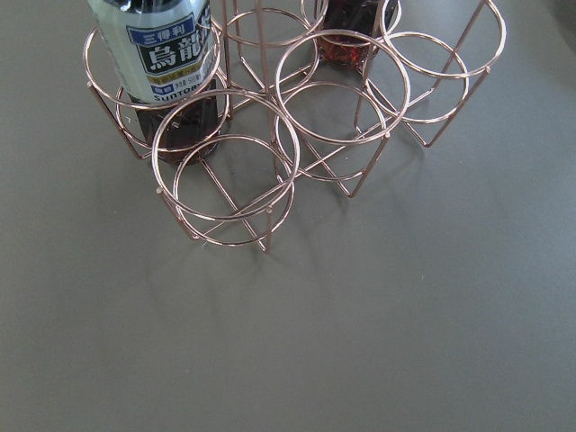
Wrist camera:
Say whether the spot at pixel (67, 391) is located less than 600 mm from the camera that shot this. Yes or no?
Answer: yes
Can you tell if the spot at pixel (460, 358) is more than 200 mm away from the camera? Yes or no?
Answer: yes
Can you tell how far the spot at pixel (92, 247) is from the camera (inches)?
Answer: 13.6 in
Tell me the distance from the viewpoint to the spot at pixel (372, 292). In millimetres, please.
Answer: 347 mm
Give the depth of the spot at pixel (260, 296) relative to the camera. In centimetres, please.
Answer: 34.2 cm
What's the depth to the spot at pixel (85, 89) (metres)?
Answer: 0.389 m
